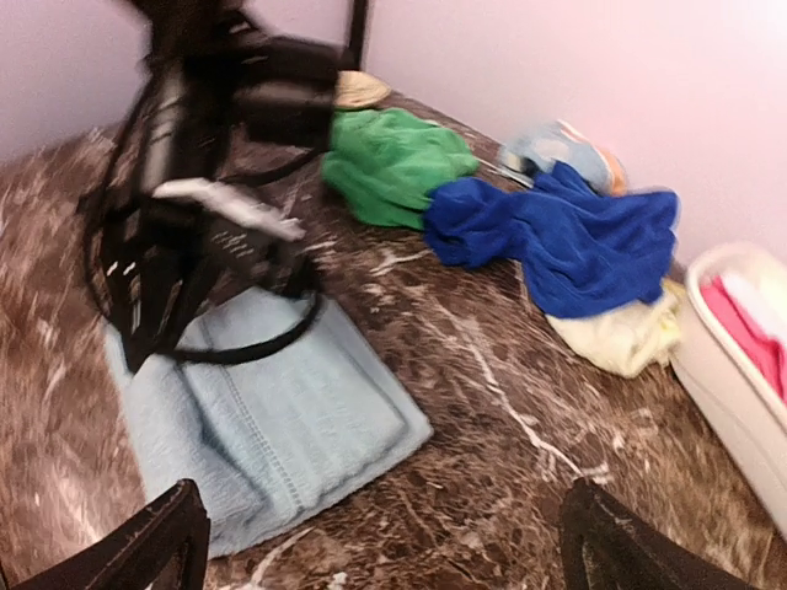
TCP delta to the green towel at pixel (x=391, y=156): 8 millimeters to the right / 34 millimeters up / 394 millimeters forward
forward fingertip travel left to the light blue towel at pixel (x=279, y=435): 102 millimeters
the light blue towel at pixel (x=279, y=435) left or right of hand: left
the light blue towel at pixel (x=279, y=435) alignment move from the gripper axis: 57 millimeters to the left / 77 millimeters down
